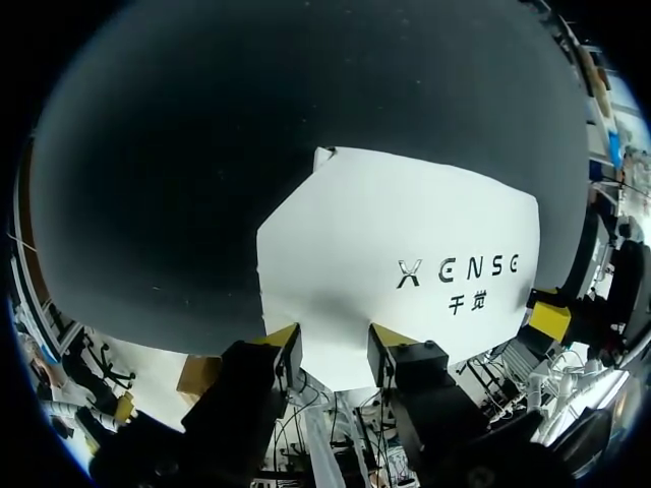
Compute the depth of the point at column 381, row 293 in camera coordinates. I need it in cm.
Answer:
The depth is 11.8 cm.
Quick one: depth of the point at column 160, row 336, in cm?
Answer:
Roughly 15.2 cm.
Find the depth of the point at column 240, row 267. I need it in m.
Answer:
It's roughly 0.145 m from the lens.
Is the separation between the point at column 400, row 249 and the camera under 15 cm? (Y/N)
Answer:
Y.
